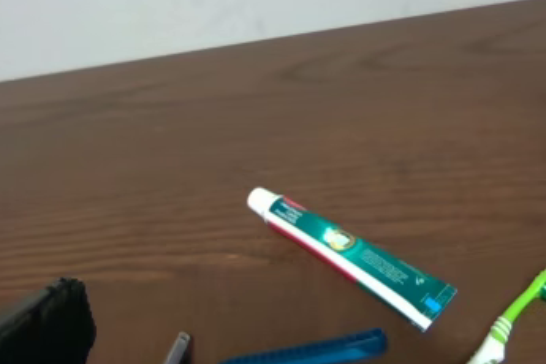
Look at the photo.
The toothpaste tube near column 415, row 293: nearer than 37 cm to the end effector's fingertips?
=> yes
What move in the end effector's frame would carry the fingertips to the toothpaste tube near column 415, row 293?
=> right: 5.1 cm, down: 13.2 cm, forward: 13.6 cm
